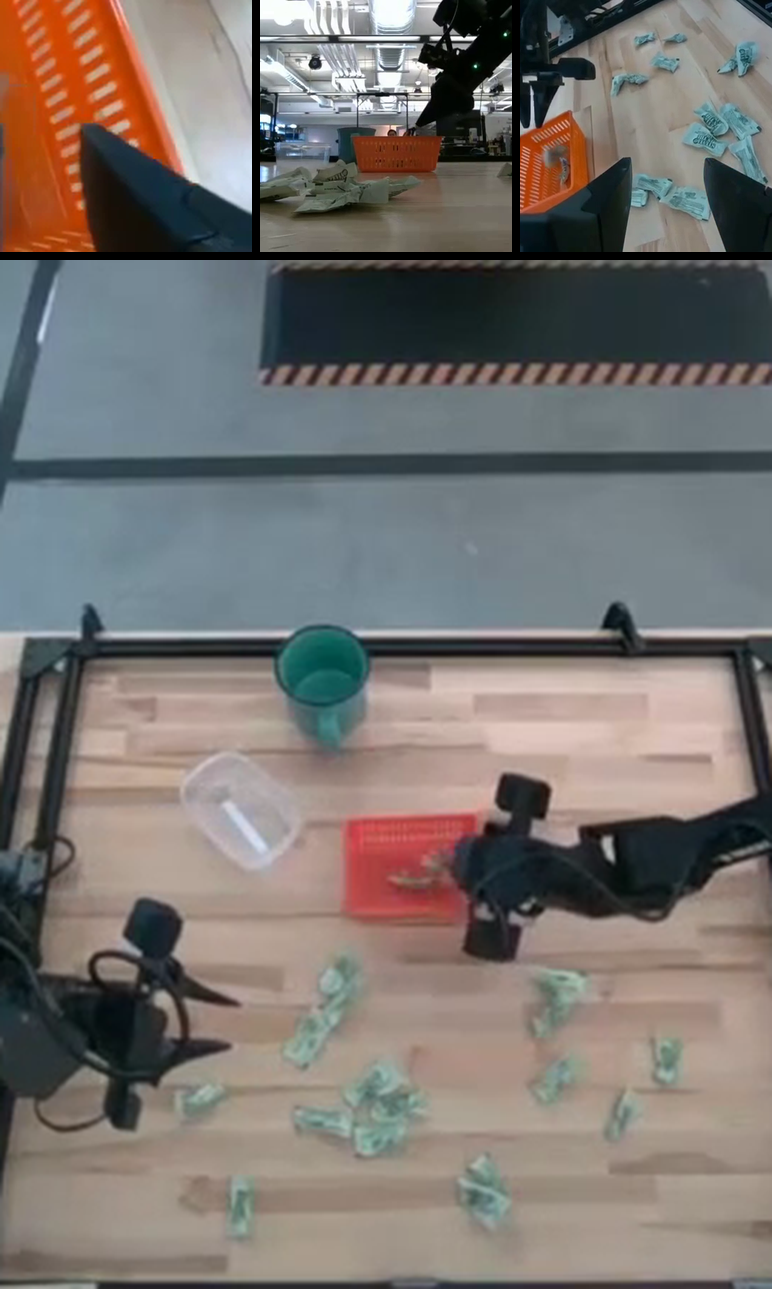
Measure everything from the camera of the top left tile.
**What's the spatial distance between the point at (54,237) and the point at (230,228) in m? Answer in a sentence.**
That's roughly 0.121 metres.

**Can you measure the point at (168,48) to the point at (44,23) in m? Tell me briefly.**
Just about 0.085 metres.

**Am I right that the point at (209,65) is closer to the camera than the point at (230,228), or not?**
no

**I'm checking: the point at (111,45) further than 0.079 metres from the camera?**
yes

